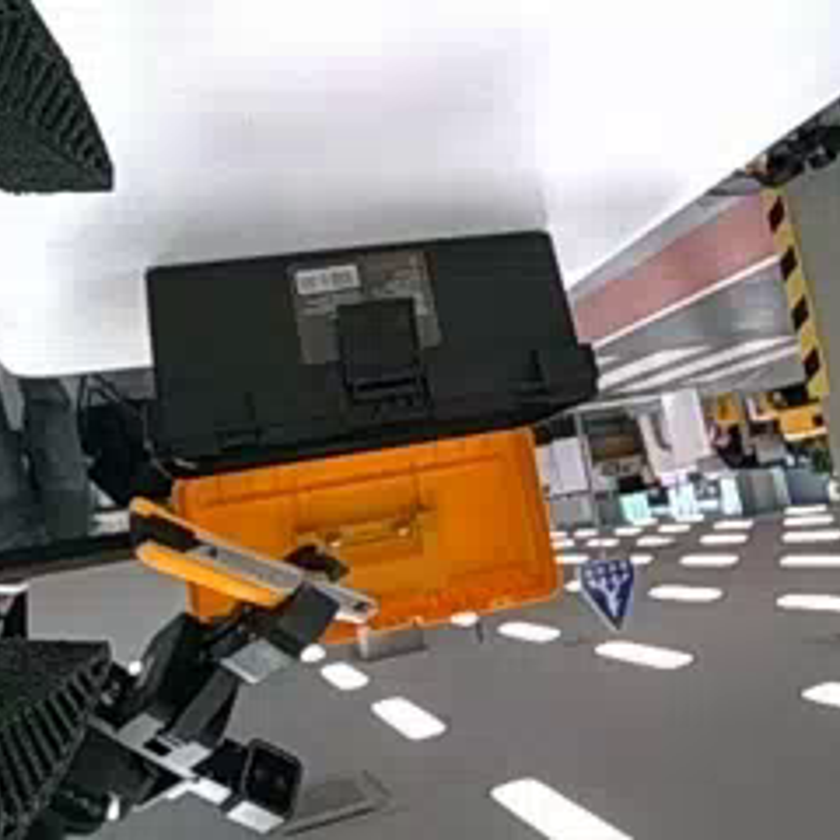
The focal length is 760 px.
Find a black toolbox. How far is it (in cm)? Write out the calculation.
Location: (362, 348)
Edge pixels: (155, 374), (573, 332)
Size in the image = √((573 - 155)² + (374 - 332)²) = 420 px
True size ≈ 32.8 cm
Depth = focal length × true size / size in the image = 760 × 32.8 / 420 = 59.4 cm
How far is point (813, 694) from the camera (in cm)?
500.0
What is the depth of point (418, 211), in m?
0.558
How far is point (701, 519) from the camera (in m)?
11.045
